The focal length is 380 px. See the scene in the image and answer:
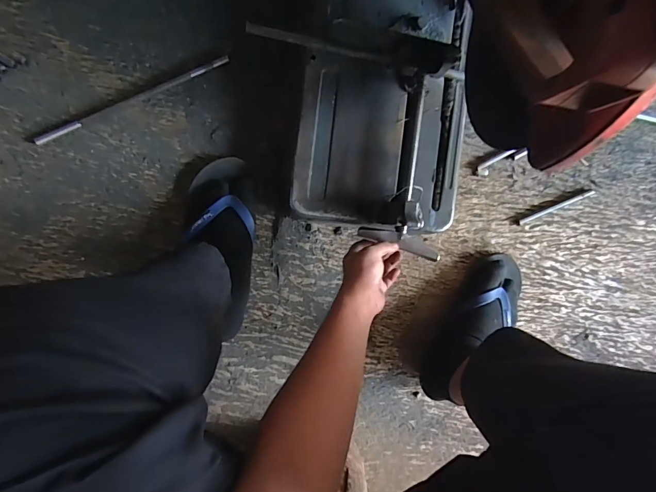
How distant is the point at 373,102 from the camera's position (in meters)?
0.558

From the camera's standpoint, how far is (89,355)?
19.7 centimetres

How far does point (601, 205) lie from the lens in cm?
69.4

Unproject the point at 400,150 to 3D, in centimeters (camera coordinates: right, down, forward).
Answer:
(10.8, -14.2, 56.5)

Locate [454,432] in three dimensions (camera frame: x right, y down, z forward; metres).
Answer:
(0.227, 0.335, 0.683)

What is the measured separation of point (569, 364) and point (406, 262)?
0.298m

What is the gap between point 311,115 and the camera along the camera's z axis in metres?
0.548

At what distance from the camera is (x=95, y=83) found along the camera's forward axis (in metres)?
0.562

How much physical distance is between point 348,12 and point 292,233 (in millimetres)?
335

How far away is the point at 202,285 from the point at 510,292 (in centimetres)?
51.3

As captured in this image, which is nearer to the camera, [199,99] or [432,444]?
[199,99]

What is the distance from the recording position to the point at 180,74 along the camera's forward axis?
57.9 cm

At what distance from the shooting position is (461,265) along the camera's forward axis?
0.665m

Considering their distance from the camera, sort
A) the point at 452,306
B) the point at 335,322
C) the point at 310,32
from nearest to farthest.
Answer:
the point at 335,322, the point at 310,32, the point at 452,306

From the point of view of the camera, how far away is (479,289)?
63.6cm

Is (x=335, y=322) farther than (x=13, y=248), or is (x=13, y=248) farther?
(x=13, y=248)

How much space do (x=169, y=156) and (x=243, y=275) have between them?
21.8cm

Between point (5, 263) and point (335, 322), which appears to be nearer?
point (335, 322)

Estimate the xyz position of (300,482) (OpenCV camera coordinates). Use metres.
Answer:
(-0.020, 0.177, 0.286)

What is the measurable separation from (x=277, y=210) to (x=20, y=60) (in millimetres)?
413

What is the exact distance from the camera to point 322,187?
55.9 cm

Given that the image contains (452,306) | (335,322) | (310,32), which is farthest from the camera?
(452,306)

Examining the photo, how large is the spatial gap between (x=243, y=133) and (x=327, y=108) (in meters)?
0.141
